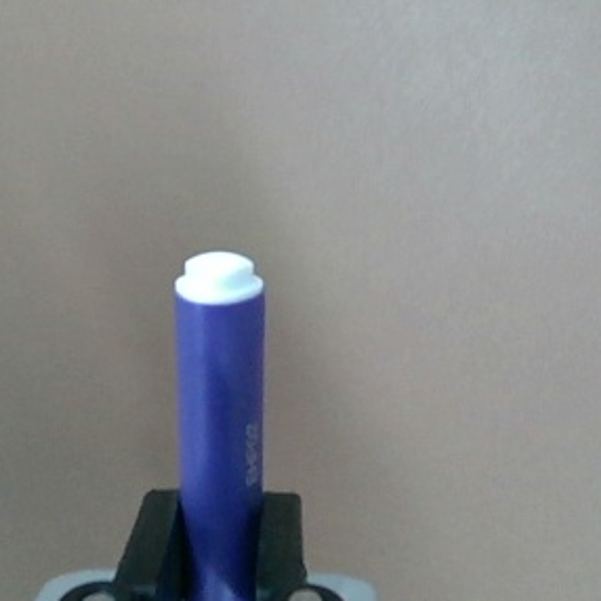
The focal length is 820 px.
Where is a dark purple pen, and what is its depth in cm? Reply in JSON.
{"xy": [219, 419], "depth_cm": 14.0}
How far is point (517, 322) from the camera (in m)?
0.369
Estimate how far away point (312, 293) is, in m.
0.375
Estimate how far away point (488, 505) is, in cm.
38.1
